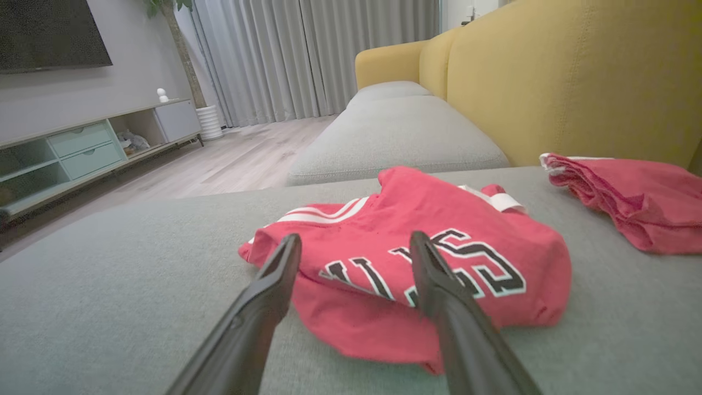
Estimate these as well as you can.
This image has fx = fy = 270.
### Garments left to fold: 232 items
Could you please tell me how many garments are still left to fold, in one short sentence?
There are 232 items left to fold.

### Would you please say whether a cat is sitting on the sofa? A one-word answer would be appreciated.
No

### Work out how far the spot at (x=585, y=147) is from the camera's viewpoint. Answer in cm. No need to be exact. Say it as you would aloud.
Fifty-one centimetres.

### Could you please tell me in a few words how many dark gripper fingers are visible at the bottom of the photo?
Two gripper fingers

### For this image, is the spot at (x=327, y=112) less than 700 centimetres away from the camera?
Yes.

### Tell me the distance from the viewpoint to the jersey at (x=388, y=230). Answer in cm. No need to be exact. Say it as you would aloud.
Twenty-two centimetres.

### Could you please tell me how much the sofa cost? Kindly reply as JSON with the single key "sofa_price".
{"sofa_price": "cannot be told from the photo"}

